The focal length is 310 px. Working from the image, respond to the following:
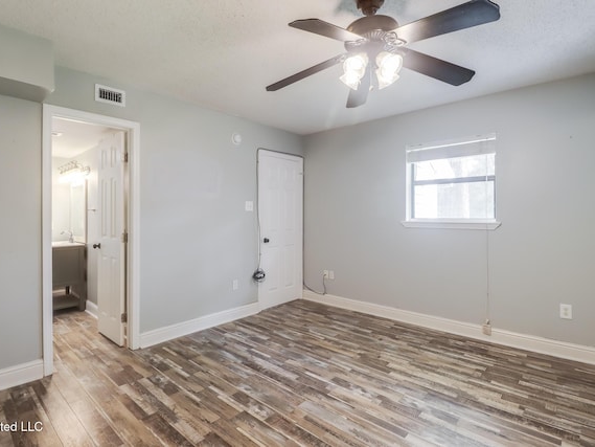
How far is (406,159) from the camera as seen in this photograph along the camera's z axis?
3.75 m

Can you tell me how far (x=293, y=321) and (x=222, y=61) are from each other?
9.35 ft

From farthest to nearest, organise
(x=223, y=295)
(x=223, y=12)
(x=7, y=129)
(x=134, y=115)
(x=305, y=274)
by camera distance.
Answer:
(x=305, y=274)
(x=223, y=295)
(x=134, y=115)
(x=7, y=129)
(x=223, y=12)

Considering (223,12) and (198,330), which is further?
(198,330)

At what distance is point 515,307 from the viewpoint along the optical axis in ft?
10.2

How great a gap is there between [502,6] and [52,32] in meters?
2.83

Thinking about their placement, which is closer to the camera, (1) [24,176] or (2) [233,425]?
(2) [233,425]

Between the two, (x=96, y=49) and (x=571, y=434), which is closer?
(x=571, y=434)

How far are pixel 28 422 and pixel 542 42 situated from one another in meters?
4.20

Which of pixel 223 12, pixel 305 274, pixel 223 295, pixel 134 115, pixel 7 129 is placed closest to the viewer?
pixel 223 12

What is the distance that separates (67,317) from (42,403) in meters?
2.16

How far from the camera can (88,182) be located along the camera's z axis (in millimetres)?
4011

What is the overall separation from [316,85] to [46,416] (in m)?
3.23

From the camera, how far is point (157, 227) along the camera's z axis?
3.07 meters

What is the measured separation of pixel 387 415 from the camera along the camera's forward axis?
6.59 ft

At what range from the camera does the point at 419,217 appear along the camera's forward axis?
375cm

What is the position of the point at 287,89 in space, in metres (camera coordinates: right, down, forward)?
(-0.11, -1.29, 2.97)

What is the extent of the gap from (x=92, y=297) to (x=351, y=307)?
351cm

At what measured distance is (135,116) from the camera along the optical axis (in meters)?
2.91

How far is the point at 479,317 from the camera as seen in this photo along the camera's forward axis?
10.8ft

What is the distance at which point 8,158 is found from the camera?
2.21 metres

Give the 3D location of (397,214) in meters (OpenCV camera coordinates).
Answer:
(1.22, -0.12, 3.82)

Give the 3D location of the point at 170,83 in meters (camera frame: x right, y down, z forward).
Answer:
(-1.18, -1.30, 2.82)
